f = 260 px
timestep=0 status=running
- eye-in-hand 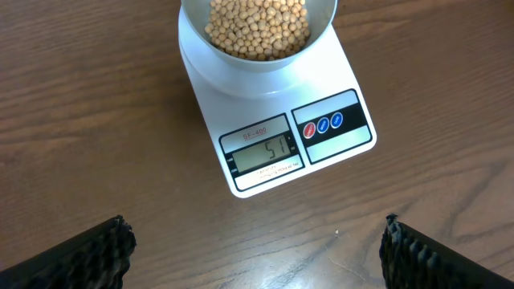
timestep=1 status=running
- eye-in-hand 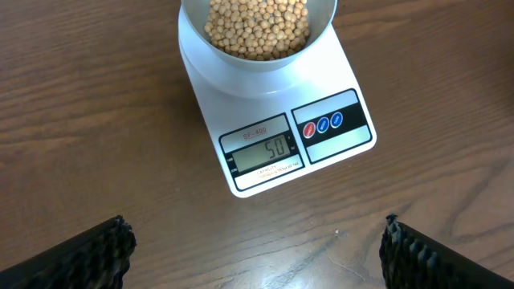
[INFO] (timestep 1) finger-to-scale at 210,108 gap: 17.0 centimetres
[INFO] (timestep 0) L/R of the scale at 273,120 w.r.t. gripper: right
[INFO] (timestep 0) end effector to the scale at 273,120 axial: 16.5 centimetres
